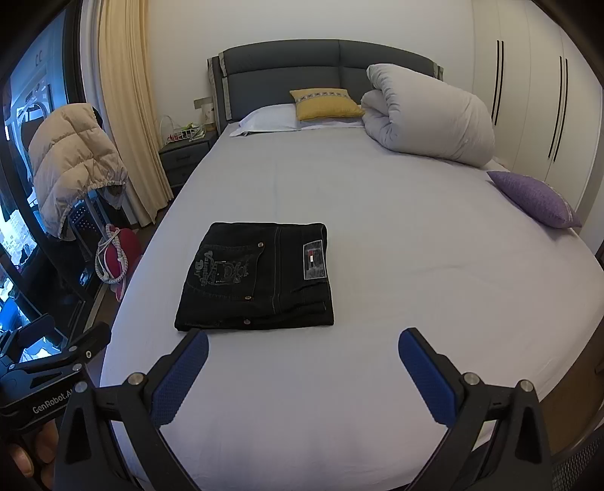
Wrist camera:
Give a pixel on any pillows, and its distance along the optical axis in cm.

[272, 117], 123 cm

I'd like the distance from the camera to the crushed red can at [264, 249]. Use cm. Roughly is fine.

not in frame

Am I right that the surface at [224, 152] is closer to the camera than the surface at [174, 94], or not? Answer yes or no.

yes

Is the surface at [151, 212] less than 60 cm out from the lens? Answer yes or no.

no

